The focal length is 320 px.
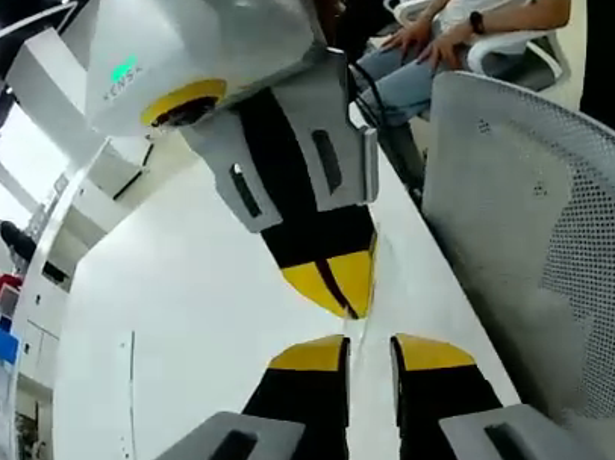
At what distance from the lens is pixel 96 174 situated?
11.473ft

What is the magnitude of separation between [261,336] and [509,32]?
0.809 meters

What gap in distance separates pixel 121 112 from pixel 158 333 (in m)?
0.545

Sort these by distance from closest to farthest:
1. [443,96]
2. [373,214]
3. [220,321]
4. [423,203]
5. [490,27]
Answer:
[443,96]
[423,203]
[373,214]
[220,321]
[490,27]

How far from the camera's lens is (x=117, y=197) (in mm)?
3861

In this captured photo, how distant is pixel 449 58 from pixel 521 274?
693 millimetres

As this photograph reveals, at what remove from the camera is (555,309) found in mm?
191

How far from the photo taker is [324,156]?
13.2 cm

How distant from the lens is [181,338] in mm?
478

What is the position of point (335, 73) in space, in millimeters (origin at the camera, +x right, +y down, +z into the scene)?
(9, -59, 111)

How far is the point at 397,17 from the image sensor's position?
0.959 m

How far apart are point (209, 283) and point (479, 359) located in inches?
16.08

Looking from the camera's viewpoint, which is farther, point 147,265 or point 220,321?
point 147,265

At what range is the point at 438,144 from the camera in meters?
0.288

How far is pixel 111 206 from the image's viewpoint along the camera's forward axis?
3.459 m

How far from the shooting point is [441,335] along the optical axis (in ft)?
0.890

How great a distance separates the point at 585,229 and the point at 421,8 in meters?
1.103

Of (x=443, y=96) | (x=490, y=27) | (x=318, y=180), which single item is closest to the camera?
(x=318, y=180)

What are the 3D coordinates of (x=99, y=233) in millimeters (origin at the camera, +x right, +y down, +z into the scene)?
(-2346, 127, 3043)

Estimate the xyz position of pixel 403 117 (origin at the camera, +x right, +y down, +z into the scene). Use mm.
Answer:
(270, -320, 844)

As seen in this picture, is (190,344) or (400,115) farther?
(400,115)

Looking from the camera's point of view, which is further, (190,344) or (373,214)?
(190,344)

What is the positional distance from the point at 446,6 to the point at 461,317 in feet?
3.184
